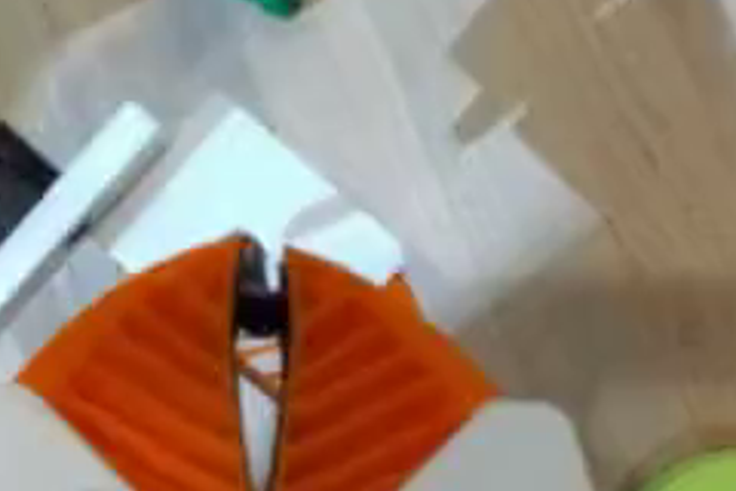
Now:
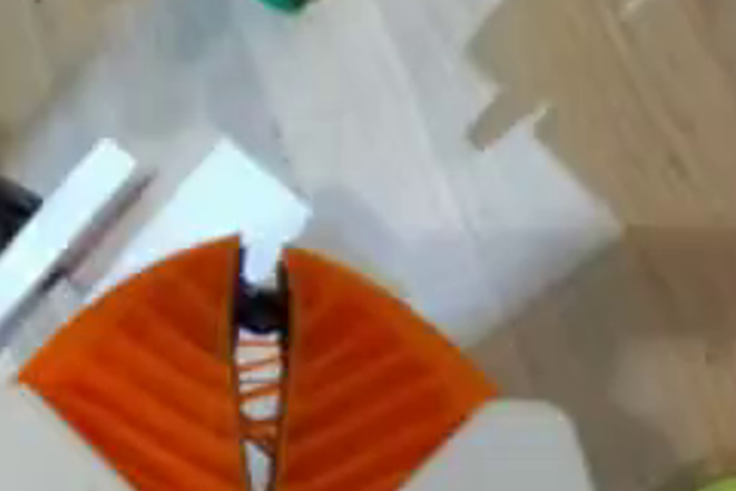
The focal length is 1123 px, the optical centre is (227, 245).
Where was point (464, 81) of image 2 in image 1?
[449, 81]
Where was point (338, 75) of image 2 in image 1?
[331, 76]
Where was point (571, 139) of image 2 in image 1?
[550, 135]
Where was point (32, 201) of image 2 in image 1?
[57, 165]
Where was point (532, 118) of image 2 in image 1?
[512, 116]
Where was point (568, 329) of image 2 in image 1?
[550, 314]
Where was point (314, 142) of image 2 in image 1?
[308, 140]
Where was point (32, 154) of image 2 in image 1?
hidden
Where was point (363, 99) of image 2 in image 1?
[354, 99]
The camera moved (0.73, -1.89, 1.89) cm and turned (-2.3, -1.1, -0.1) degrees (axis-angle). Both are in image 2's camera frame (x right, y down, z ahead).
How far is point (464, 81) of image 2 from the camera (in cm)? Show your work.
Same point in image 1: (449, 81)
Lens distortion: small
Without the rotation = (449, 81) rotated by (2.3, 1.1, 0.1) degrees = (473, 34)
Parallax in y = 34 - 81 = -47 px
Pixels from centre = 34 - 245 = -211 px
Depth = (focal length * move down - pixels from centre * move ahead) / parallax = (1123 * (-1.89) - (-211) * 1.89) / (-47) = (-2122.47 - (-398.79)) / (-47) = -1723.68 / (-47) = 36.7 cm
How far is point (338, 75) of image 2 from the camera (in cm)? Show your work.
Same point in image 1: (331, 76)
Lens distortion: small
Without the rotation = (331, 76) rotated by (2.3, 1.1, 0.1) degrees = (354, 29)
Parallax in y = 29 - 75 = -46 px
Pixels from centre = 29 - 245 = -216 px
Depth = (focal length * move down - pixels from centre * move ahead) / parallax = (1123 * (-1.89) - (-216) * 1.89) / (-46) = (-2122.47 - (-408.24)) / (-46) = -1714.23 / (-46) = 37.3 cm
